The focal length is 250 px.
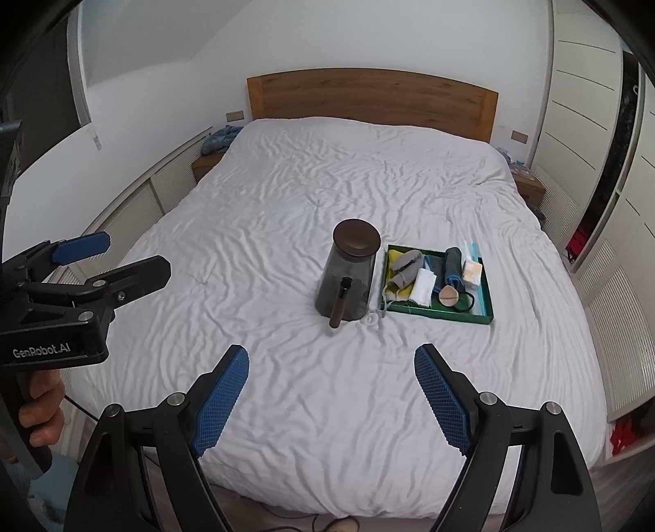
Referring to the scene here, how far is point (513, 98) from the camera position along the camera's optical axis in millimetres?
1112

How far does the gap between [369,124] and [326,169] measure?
549 mm

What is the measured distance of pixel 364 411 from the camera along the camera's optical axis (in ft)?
1.37

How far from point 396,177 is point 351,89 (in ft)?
3.00

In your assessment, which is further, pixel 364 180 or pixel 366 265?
pixel 364 180

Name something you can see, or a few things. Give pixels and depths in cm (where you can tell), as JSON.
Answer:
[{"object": "green tray", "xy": [489, 303], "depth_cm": 54.7}, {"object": "tissue pack", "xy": [471, 272], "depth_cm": 59.0}, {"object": "glass pitcher", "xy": [339, 303]}, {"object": "folded white cloth", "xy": [424, 287], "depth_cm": 57.5}, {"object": "grey cloth", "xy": [407, 262], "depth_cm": 62.0}]

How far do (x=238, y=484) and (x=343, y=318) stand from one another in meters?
0.42

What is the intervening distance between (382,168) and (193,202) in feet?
2.78

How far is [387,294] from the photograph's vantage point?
59.3cm

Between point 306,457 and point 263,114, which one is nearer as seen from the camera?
point 306,457

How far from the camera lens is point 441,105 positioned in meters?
1.30

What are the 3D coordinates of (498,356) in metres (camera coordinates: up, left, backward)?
(-0.181, -0.382, -0.466)

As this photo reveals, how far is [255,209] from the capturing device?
0.87m

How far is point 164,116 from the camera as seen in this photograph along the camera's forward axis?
1158 mm

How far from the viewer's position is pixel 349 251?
0.42 m

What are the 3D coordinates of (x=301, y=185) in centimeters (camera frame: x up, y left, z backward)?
(37.0, 12.2, -97.5)

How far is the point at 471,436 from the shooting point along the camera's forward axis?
64mm

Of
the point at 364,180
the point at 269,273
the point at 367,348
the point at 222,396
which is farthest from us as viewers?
the point at 364,180
